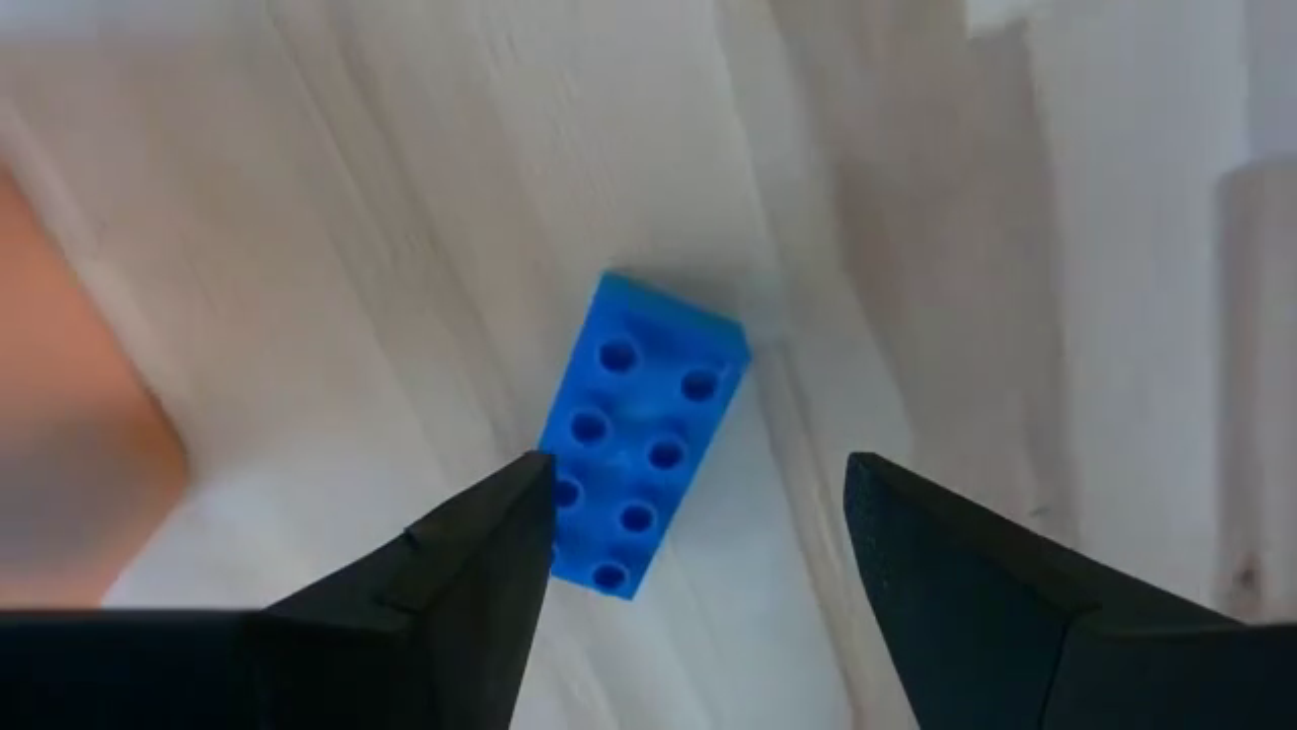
I'm curious how wide the blue studded plastic brick at pixel (659, 353) is. Measure in cm. Leave out the unit.
3
distance from camera to the blue studded plastic brick at pixel (659, 353)? Measure in cm. Leave out the unit.
13
how long is the blue studded plastic brick at pixel (659, 353) actually, not in the image
Measure in cm. Leave out the unit.
7
